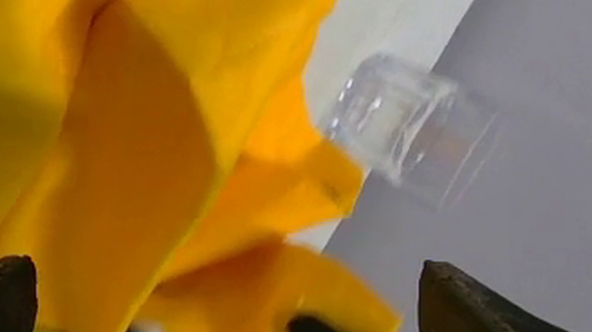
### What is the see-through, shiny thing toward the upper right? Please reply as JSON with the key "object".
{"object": "a clear, cylinder-like container, possibly a plastic cup or jar"}

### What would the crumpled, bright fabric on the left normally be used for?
If it's a cleaning cloth, as it seems to be, it would normally be used for wiping or dusting surfaces.

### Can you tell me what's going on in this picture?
A close-up, slightly blurry view shows a crumpled yellow-orange cloth beside a clear, cylinder-like object on a white and grey surface, with dark gripper tips at the bottom edge.

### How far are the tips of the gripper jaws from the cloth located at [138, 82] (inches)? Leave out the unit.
2.6

